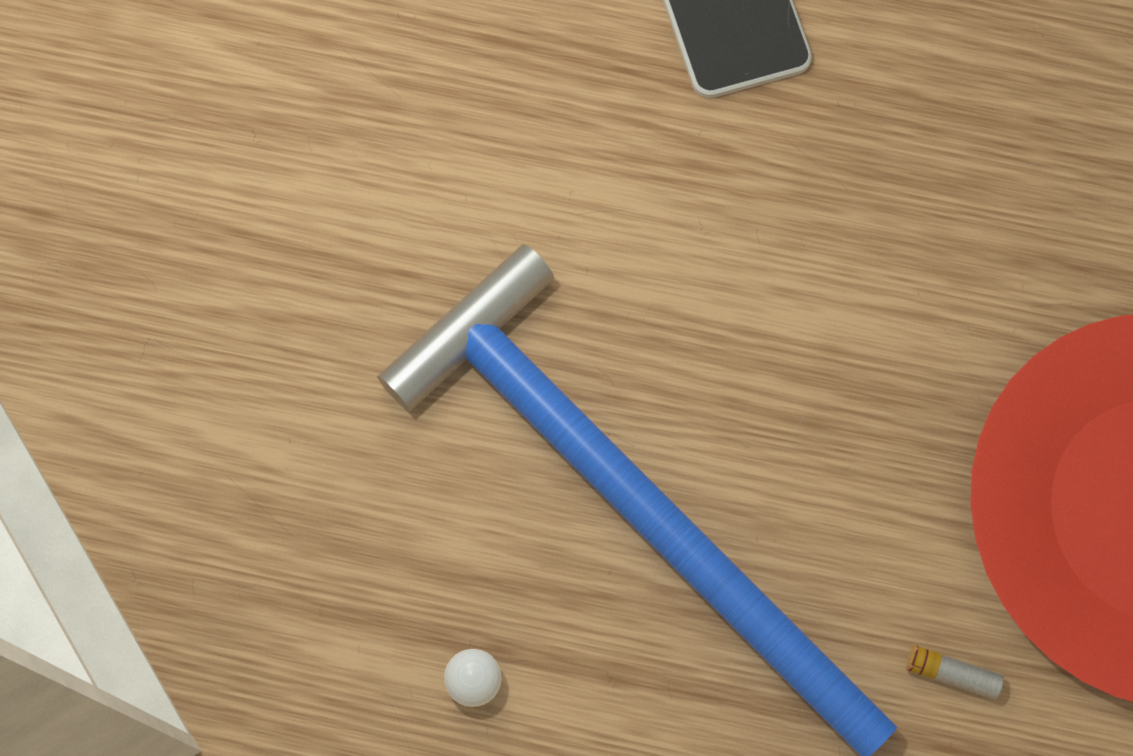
Operator: How far is the ball at 473,677 away from the battery at 955,672? I need it in inches. Round it.
Robot: 10 inches
Operator: Could you check if the battery at 955,672 is closer to the camera than 20 inches?
Robot: nope
Operator: Estimate depth: the ball at 473,677. I need it in inches. Round it.
Robot: 40 inches
